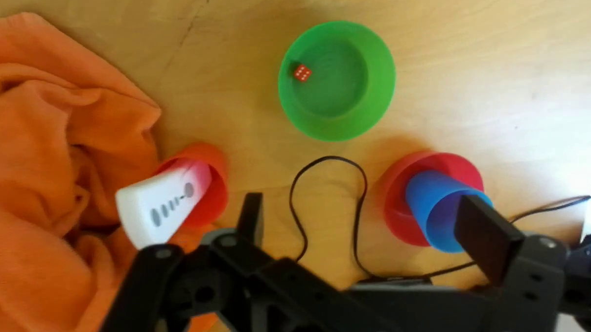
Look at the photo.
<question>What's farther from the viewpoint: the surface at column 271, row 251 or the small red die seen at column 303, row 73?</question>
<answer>The surface at column 271, row 251 is deeper.</answer>
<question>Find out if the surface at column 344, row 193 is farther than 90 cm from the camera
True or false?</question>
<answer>False</answer>
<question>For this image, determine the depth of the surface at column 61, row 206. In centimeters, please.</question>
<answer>Somewhere near 34.2 cm.</answer>
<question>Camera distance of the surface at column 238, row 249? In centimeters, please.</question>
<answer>The camera is 11.0 cm from the surface at column 238, row 249.</answer>
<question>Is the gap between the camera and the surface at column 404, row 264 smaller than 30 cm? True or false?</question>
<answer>False</answer>
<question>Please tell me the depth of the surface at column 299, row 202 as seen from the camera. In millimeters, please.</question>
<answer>Roughly 458 mm.</answer>
